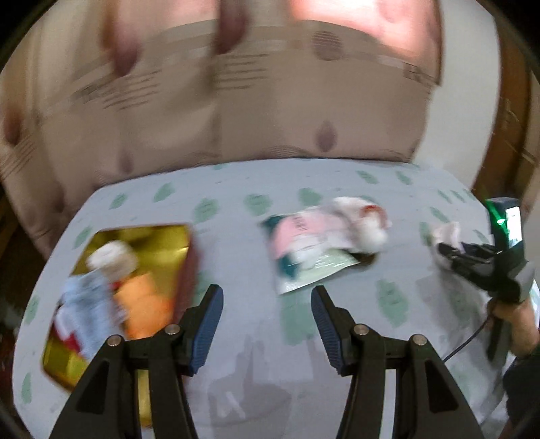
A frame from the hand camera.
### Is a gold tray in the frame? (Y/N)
Y

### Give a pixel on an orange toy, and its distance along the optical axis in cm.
(145, 304), 17.2 cm

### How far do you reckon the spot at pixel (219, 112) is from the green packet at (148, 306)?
Can't see any green packet

